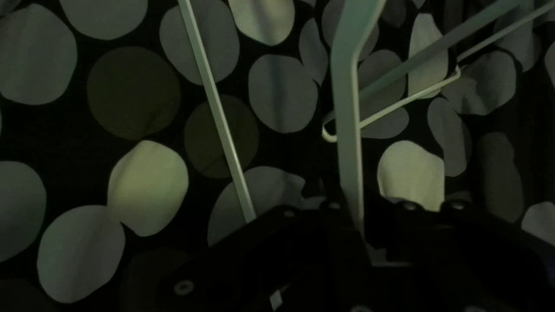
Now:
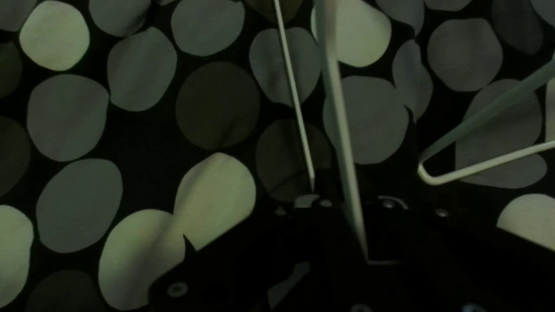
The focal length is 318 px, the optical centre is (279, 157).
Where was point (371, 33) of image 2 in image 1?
[275, 12]
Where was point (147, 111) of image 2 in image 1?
[53, 104]
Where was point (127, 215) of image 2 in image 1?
[58, 215]
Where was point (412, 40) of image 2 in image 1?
[313, 18]
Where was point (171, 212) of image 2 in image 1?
[105, 205]
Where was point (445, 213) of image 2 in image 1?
on the gripper
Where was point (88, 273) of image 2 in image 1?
[26, 279]
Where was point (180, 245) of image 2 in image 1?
[119, 233]
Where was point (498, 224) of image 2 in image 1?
[378, 169]
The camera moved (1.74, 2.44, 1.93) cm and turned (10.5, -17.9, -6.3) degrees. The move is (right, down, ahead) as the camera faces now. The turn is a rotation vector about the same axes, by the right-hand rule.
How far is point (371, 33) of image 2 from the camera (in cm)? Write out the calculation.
In image 1: (275, 12)
Lens distortion: small
Without the rotation = (275, 12) rotated by (-10.5, 17.9, 6.3) degrees = (387, 78)
Shift in y = 78 − 33 = 45 px
Pixels from centre = 78 − 157 = -79 px
Depth = (focal length × move down − pixels from centre × move ahead) ÷ shift = (318 × 2.44 − (-79) × 1.93) ÷ 45 = (775.92 − (-152.47)) ÷ 45 = 928.39 ÷ 45 = 20.6 cm
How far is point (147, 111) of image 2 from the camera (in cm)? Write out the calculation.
In image 1: (53, 104)
Lens distortion: small
Without the rotation = (53, 104) rotated by (-10.5, 17.9, 6.3) degrees = (184, 151)
Shift in y = 151 − 111 = 40 px
Pixels from centre = 151 − 157 = -6 px
Depth = (focal length × move down − pixels from centre × move ahead) ÷ shift = (318 × 2.44 − (-6) × 1.93) ÷ 40 = (775.92 − (-11.58)) ÷ 40 = 787.5 ÷ 40 = 19.7 cm
